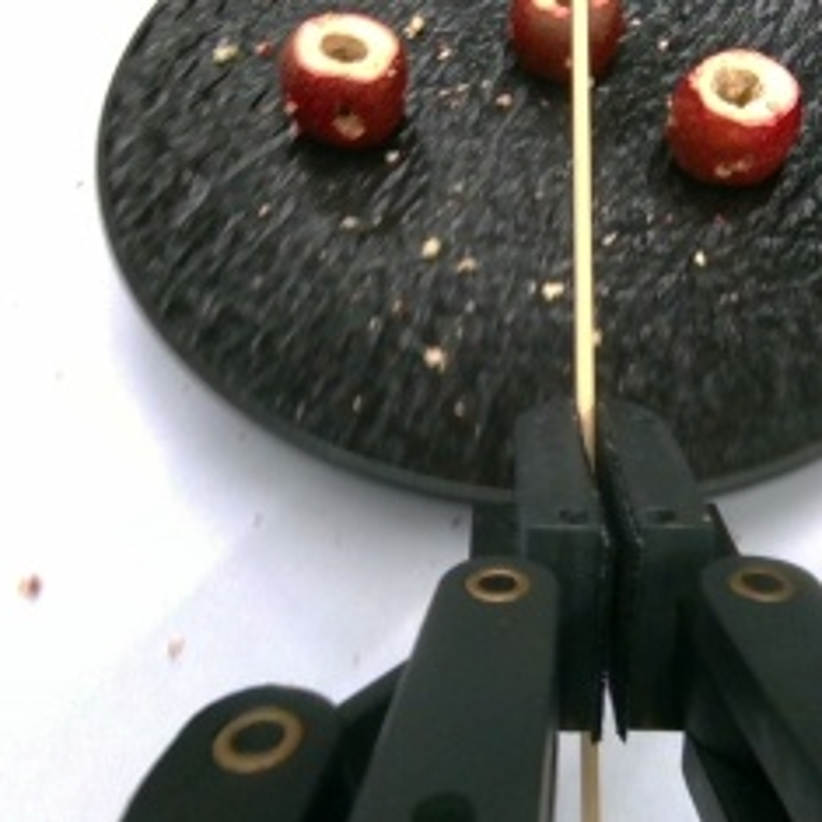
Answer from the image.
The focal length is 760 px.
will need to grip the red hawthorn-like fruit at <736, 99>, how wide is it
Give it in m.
about 0.029 meters

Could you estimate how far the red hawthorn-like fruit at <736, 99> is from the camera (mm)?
about 182 millimeters

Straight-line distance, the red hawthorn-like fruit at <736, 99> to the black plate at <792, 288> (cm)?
about 5.1 centimeters

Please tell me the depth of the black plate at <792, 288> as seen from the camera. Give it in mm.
about 168 millimeters

